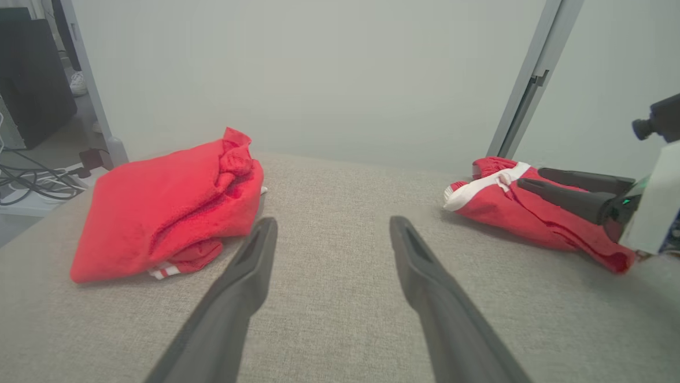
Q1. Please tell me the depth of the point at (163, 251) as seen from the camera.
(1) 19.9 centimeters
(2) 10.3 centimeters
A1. (1)

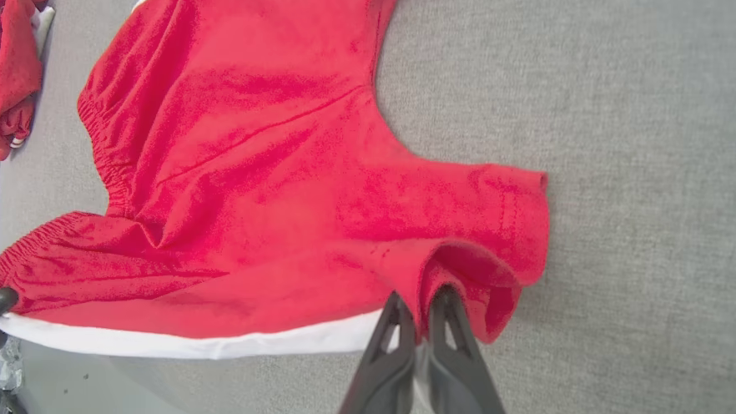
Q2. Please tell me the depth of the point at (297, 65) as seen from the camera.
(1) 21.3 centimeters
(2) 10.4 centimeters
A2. (1)

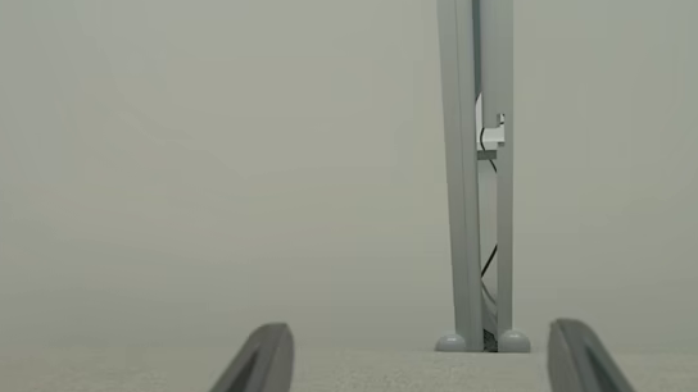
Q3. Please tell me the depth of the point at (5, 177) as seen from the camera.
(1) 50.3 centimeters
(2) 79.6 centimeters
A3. (2)

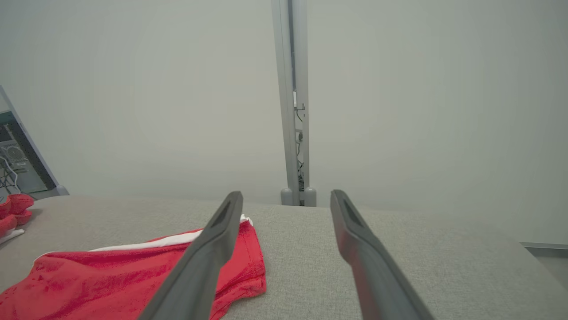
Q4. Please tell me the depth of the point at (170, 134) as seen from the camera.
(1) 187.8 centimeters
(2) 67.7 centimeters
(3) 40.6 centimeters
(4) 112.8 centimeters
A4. (2)

